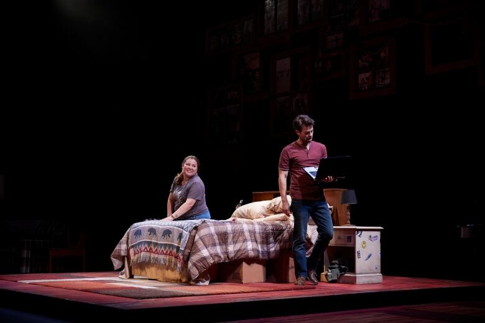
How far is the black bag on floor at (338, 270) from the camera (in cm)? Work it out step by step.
Endpoints: (328, 282), (345, 266)
Physical size: about 22.8 cm
Size in the image = sqrt((345 - 328)^2 + (282 - 266)^2) = 23 px
Focal length: about 600 px
Depth = focal length * physical size / size in the image = 600 * 22.8 / 23 = 594.8 cm
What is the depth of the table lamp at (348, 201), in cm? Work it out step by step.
Endpoints: (348, 189), (348, 225)
Physical size: about 36.3 cm
Size in the image = 225 - 189 = 36 px
Depth = focal length * physical size / size in the image = 600 * 36.3 / 36 = 605.0 cm
